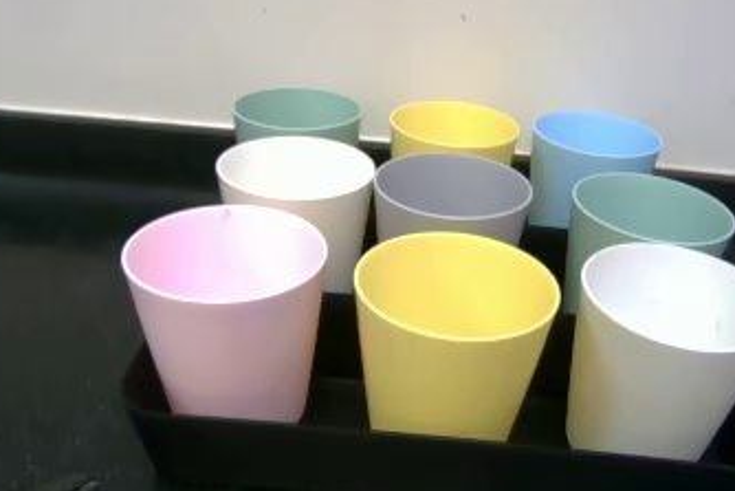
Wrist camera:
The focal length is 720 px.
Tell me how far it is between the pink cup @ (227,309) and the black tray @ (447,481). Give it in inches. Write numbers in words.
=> four inches
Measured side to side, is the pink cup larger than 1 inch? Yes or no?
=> yes
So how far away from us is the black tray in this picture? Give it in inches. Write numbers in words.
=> eleven inches
